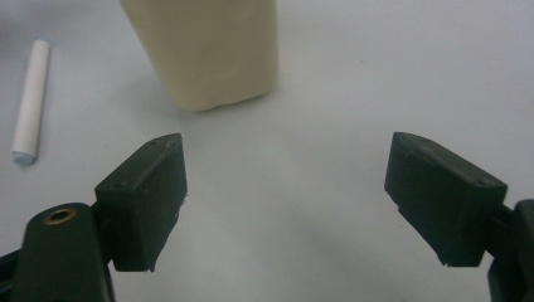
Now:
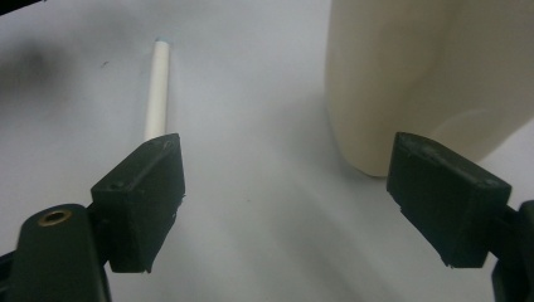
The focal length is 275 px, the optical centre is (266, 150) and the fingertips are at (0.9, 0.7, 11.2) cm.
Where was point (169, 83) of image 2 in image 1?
[48, 73]
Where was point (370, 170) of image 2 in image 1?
[193, 107]
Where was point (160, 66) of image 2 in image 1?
[37, 60]
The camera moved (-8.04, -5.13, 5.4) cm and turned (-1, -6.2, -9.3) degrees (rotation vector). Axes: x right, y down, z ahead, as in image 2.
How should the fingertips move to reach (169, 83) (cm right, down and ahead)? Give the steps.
Same point in image 1: (48, 73)
Lens distortion: small
Without the rotation = (48, 73) rotated by (1, 6.2, 9.3) degrees = (106, 44)
Parallax in x = 106 − 169 = -63 px
Pixels from centre = 106 − 266 = -160 px
Depth = (focal length × move right − pixels from centre × move ahead) ÷ parallax = (275 × (-8.04) − (-160) × 5.4) ÷ (-63) = (-2211 − (-864)) ÷ (-63) = -1347 ÷ (-63) = 21.4 cm
Right of the camera = (x − centre x) × depth ÷ focal length = (169 − 266) × 21.4 ÷ 275 = -7.5 cm
Down from the camera = (y − centre y) × depth ÷ focal length = (83 − 150) × 21.4 ÷ 275 = -5.2 cm
From the fingertips = (right, down, depth) − fingertips = (-7.5, -5.2, 21.4) − (0.9, 0.7, 11.2) = (-8.4, -5.9, 10.2) cm
Between the fingers? no
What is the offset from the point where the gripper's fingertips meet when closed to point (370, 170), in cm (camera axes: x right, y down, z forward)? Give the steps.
Same point in image 1: (193, 107)
Lens distortion: small
Without the rotation = (193, 107) rotated by (1, 6.2, 9.3) degrees = (232, 94)
Parallax in x = 232 − 370 = -138 px
Pixels from centre = 232 − 266 = -34 px
Depth = (focal length × move right − pixels from centre × move ahead) ÷ parallax = (275 × (-8.04) − (-34) × 5.4) ÷ (-138) = (-2211 − (-183.6)) ÷ (-138) = -2027.4 ÷ (-138) = 14.7 cm
Right of the camera = (x − centre x) × depth ÷ focal length = (370 − 266) × 14.7 ÷ 275 = 5.6 cm
Down from the camera = (y − centre y) × depth ÷ focal length = (170 − 150) × 14.7 ÷ 275 = 1.1 cm
From the fingertips = (right, down, depth) − fingertips = (5.6, 1.1, 14.7) − (0.9, 0.7, 11.2) = (4.7, 0.4, 3.5) cm
Between the fingers? no
